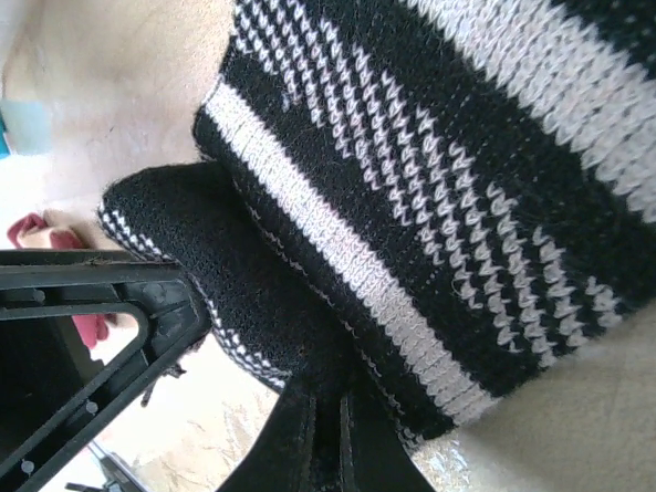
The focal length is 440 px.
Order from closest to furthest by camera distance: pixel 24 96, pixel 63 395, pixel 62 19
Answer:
pixel 63 395, pixel 62 19, pixel 24 96

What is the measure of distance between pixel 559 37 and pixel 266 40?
4.8cm

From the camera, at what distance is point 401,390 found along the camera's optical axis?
0.082m

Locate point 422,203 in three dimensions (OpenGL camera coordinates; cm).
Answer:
(1.4, 0.6, -6.5)

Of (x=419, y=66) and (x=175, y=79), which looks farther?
(x=175, y=79)

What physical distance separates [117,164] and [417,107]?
0.160m

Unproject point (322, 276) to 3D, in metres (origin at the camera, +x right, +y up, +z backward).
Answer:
(-0.001, -0.006, -0.085)

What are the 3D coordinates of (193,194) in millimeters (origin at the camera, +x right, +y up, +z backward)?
(-29, 11, -93)

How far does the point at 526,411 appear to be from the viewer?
0.074 metres

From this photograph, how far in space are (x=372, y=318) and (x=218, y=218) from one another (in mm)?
39

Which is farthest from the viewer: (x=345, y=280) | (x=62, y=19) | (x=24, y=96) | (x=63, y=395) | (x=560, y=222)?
(x=24, y=96)

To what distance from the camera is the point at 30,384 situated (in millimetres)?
115

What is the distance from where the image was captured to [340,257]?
0.080 m

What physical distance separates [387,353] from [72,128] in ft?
0.699

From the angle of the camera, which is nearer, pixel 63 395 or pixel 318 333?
pixel 318 333

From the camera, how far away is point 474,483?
8.9cm

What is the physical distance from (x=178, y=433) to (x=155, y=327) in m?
0.178

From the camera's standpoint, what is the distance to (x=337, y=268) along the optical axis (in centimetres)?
8.1

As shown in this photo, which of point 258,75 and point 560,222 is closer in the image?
point 560,222

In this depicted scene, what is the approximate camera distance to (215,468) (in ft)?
0.715

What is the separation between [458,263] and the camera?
0.207 feet

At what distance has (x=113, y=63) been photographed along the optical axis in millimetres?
155

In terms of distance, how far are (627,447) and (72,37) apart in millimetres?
220
